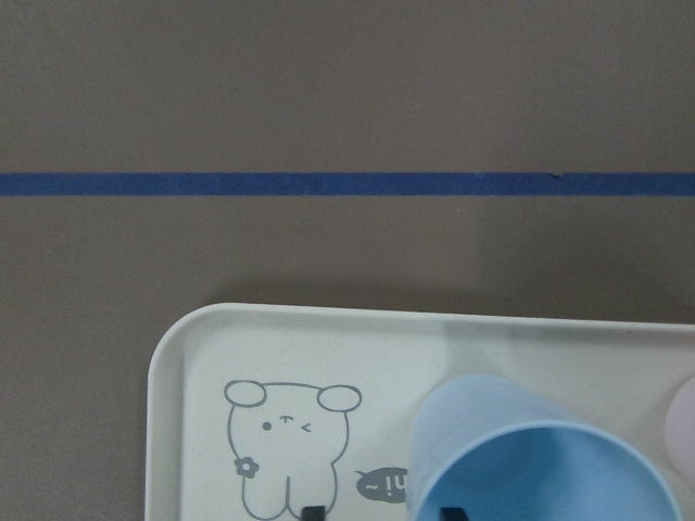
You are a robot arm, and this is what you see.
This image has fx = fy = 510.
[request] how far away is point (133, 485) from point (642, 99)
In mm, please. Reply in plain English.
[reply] The segment joining point (642, 99) and point (133, 485) has a length of 280 mm.
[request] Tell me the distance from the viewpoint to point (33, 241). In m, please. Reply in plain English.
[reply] The depth of point (33, 241) is 0.224 m.
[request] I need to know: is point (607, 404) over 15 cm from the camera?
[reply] Yes
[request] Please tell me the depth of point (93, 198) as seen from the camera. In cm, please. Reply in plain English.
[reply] Point (93, 198) appears at a camera distance of 22.2 cm.
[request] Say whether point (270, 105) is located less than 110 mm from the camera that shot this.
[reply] No
